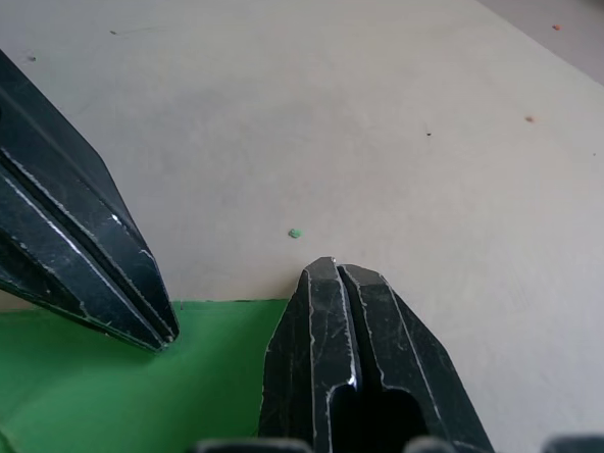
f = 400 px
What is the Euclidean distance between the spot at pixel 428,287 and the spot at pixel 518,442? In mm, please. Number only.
42

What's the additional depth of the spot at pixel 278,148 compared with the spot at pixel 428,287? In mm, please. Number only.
24

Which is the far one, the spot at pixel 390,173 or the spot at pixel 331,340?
spot at pixel 390,173

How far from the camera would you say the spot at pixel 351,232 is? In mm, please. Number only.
121

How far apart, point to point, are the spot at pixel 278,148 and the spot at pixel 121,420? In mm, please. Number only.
91

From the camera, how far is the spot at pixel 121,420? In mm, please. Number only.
83

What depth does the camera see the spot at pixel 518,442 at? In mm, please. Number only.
91

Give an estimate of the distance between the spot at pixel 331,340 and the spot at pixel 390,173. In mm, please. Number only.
84

